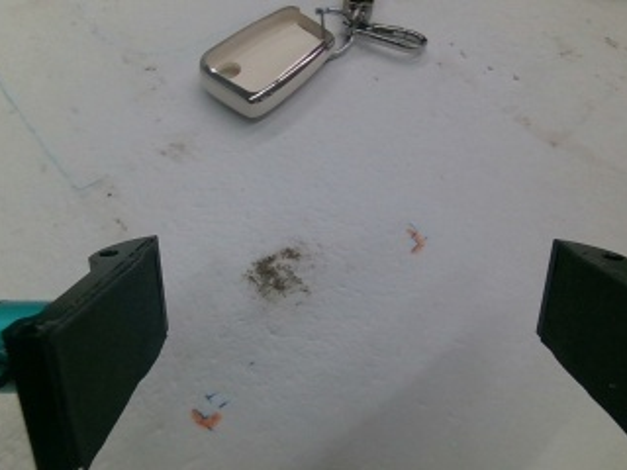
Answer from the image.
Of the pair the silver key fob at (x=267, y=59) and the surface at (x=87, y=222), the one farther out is the silver key fob at (x=267, y=59).
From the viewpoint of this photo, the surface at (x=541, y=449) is 133mm away.
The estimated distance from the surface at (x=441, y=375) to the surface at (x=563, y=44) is 210mm.
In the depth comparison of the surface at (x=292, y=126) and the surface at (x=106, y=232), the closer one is the surface at (x=106, y=232).
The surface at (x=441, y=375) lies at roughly 143mm from the camera.
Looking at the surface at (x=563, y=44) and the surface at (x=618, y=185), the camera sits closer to the surface at (x=618, y=185).
